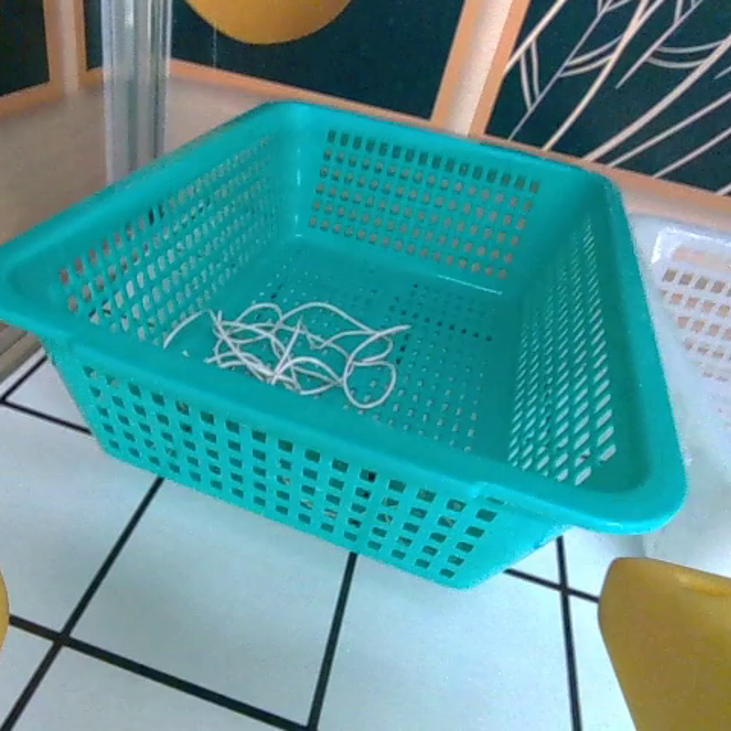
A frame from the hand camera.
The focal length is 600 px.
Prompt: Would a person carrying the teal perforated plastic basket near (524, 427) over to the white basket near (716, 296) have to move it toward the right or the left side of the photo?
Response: right

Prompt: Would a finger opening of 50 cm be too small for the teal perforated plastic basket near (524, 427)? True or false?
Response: false

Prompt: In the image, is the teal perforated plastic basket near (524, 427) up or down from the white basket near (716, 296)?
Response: down

